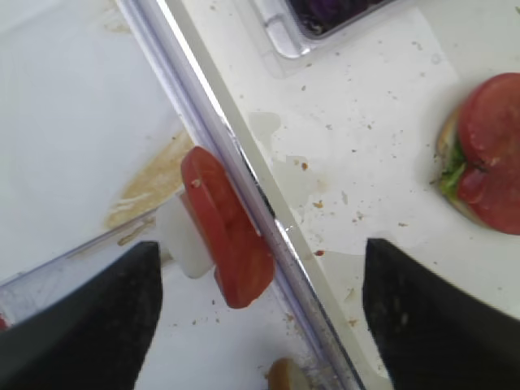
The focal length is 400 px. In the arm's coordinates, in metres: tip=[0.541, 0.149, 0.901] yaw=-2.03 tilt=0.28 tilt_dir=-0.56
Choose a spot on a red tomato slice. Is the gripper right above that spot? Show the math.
Red tomato slice: at (242, 257)
Going straight down, the gripper lands at: (255, 207)
Gap right in the picture ≈ -0.008 m
Gap up in the picture ≈ -0.023 m
Picture right, in the arm's axes = (cos(yaw), sin(yaw)) = (cos(-2.03), sin(-2.03)) = (-0.443, -0.896)
Picture up, in the arm's axes = (-sin(yaw), cos(yaw)) = (0.896, -0.443)
Move = gap right × picture right + gap up × picture up = -0.008 × (-0.443, -0.896) + (-0.023) × (0.896, -0.443) = (-0.017, 0.017) m
New position = tip + move = (0.541, 0.149) + (-0.017, 0.017) = (0.524, 0.166) m
Length of the move = √((-0.017)² + 0.017²) = 0.024 m
Lined up (within 0.02 m)? 0.024 ≥ 0.02, so no
